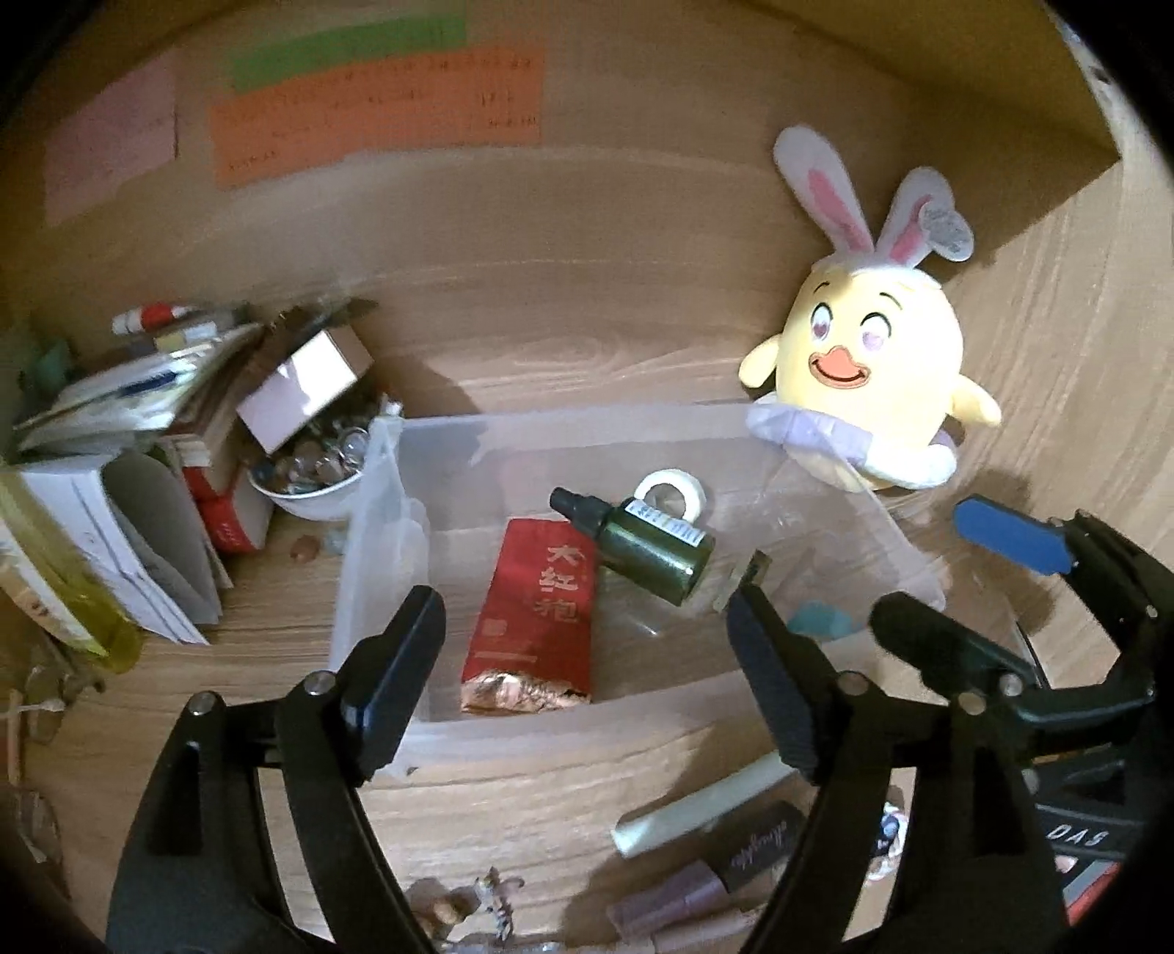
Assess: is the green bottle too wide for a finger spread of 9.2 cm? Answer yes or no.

no

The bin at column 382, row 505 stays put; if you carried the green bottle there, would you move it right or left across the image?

left

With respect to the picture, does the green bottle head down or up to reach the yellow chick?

up

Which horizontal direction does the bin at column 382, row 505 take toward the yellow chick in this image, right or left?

right

